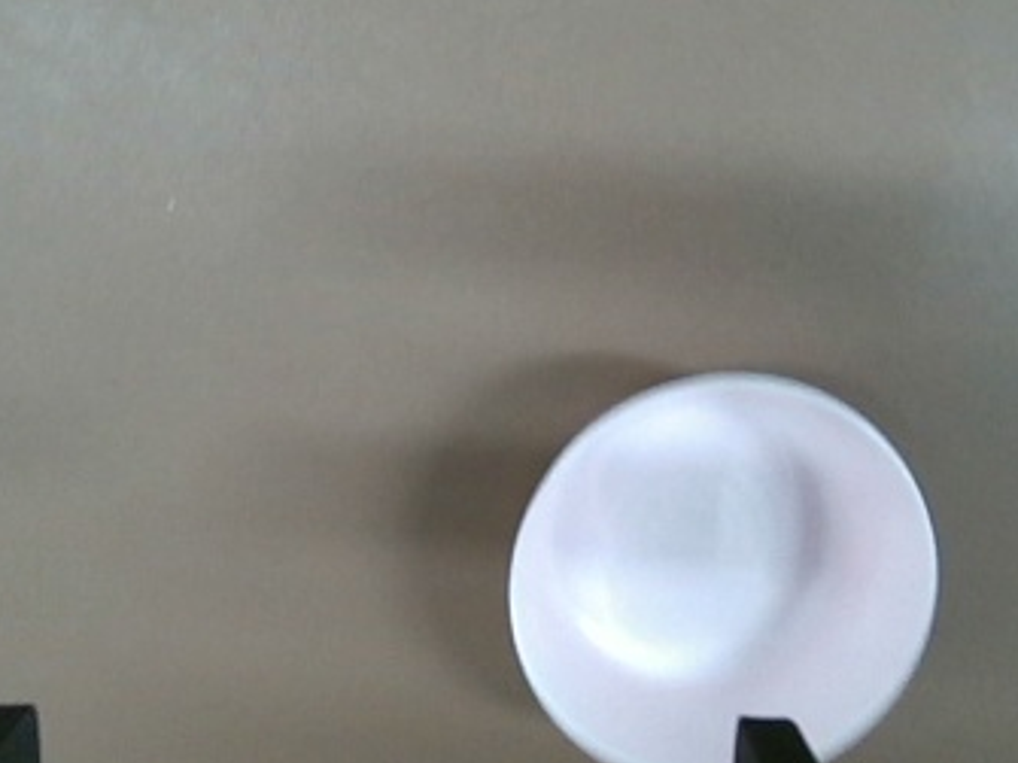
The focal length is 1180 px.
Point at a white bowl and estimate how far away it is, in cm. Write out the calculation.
Location: (727, 554)
Opposite edges: (514, 639), (928, 519)
Apparent size = sqrt((928 - 514)^2 + (639 - 519)^2) = 431 px
Real size: about 12.3 cm
Depth = focal length * real size / apparent size = 1180 * 12.3 / 431 = 33.7 cm
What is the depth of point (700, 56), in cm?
34.6
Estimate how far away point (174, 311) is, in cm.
35.0
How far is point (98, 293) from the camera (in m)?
0.349
